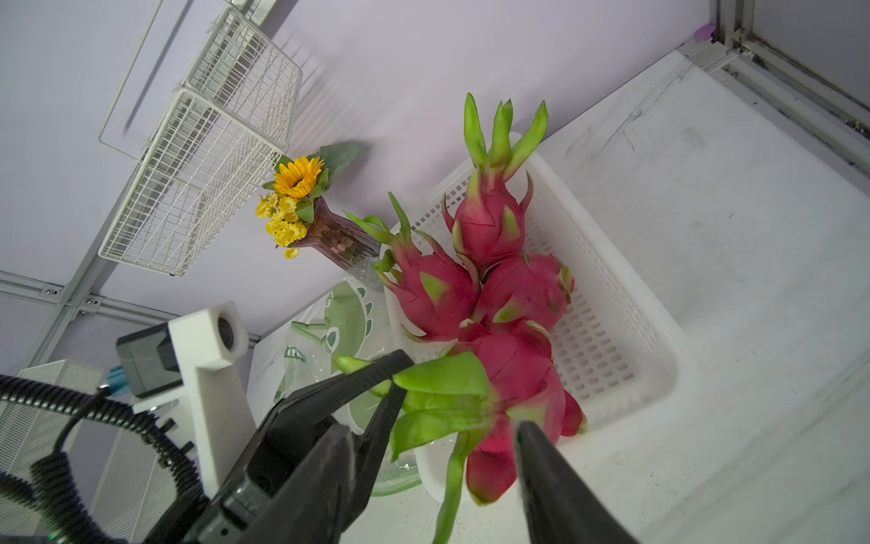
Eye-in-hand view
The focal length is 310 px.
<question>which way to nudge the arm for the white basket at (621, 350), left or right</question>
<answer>right</answer>
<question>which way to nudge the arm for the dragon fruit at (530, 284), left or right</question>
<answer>right</answer>
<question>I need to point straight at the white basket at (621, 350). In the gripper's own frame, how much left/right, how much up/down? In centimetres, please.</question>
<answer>20.3 centimetres right, 13.3 centimetres down</answer>
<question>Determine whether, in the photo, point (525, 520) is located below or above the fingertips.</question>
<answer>below</answer>
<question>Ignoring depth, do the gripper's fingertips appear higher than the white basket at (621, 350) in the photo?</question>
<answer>no</answer>
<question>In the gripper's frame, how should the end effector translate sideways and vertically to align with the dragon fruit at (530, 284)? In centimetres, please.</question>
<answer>10.5 centimetres right, 7.3 centimetres down</answer>
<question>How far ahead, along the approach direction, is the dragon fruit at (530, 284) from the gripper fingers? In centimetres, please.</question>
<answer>~22.0 centimetres</answer>
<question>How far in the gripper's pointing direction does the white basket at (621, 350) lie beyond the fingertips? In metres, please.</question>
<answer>~0.193 metres</answer>
